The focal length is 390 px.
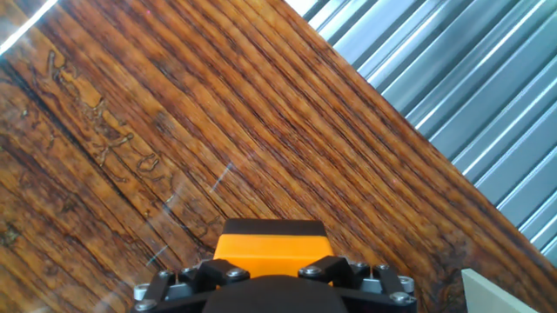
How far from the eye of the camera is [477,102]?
467 millimetres

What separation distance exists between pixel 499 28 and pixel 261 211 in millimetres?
354

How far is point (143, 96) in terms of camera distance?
1.479 ft

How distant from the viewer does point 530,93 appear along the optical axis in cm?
46.9

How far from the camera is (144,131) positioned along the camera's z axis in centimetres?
45.3

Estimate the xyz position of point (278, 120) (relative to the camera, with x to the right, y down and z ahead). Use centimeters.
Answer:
(-0.3, -3.8, 45.8)

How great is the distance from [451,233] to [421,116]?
14.4 cm

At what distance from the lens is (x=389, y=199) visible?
0.467 m

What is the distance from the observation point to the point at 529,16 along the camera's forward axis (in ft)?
1.527

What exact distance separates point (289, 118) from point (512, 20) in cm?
28.7

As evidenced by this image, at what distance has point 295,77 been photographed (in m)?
0.457

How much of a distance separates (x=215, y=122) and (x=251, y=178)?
0.257ft

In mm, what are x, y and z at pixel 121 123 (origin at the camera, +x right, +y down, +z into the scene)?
(-183, -33, 451)

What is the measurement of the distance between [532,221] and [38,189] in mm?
581

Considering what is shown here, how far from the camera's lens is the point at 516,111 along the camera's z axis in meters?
0.469

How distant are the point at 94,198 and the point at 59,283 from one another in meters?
0.106

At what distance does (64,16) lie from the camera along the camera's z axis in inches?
17.46

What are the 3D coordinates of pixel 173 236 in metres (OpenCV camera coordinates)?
(-0.125, 0.097, 0.459)
